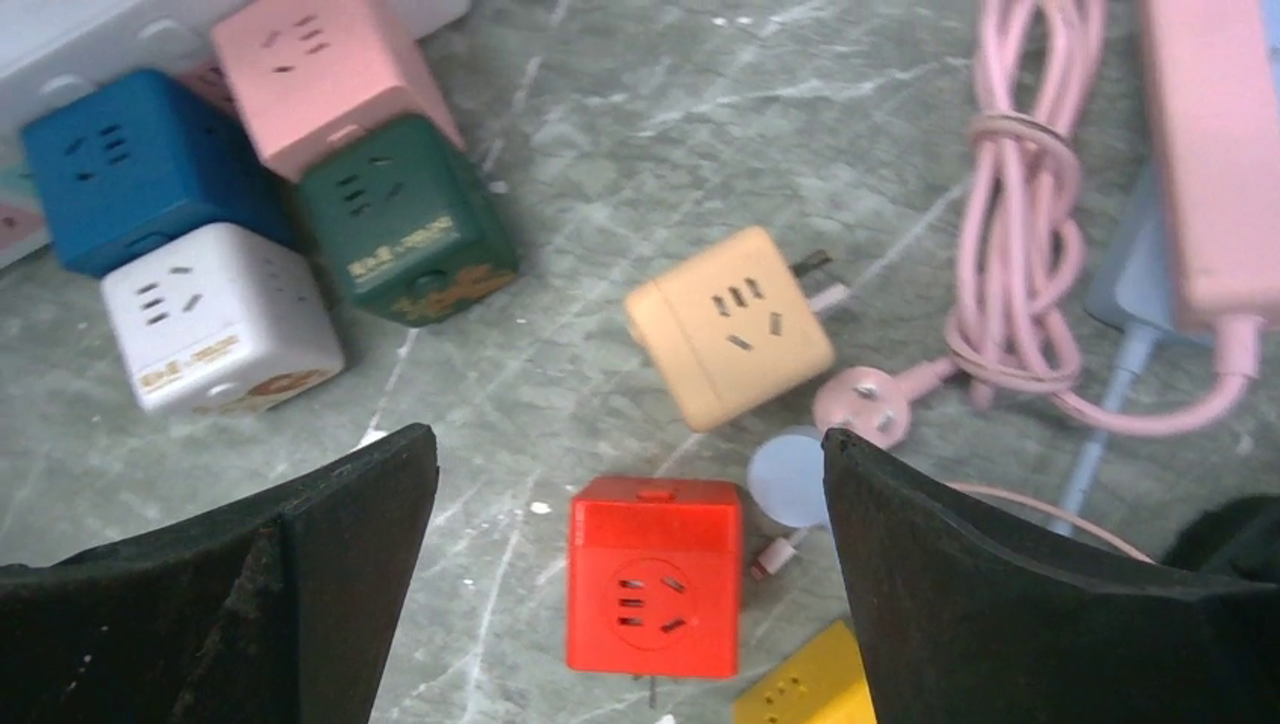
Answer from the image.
the beige cube socket near <726, 328> - width (m): 0.056
camera depth of the red cube socket near <655, 528> (m): 0.221
the beige cube socket near <726, 328> distance from viewpoint (m): 0.224
